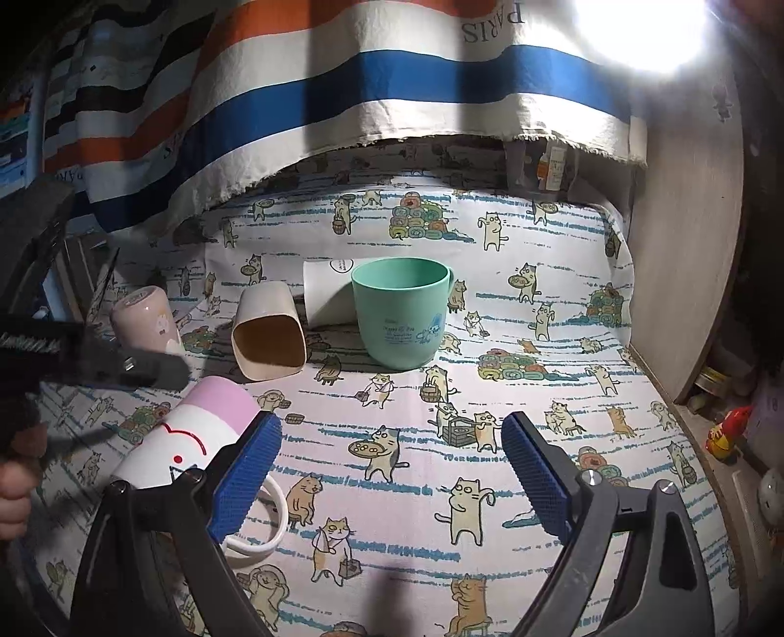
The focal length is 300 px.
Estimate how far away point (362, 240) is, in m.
0.388
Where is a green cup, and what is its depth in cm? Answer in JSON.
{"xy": [401, 295], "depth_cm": 23.7}
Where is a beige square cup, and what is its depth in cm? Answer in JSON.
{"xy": [268, 339], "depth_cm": 31.9}
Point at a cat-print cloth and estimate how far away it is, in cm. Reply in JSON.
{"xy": [415, 531], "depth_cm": 15.3}
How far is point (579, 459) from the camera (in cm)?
18.7
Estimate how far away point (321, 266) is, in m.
0.325
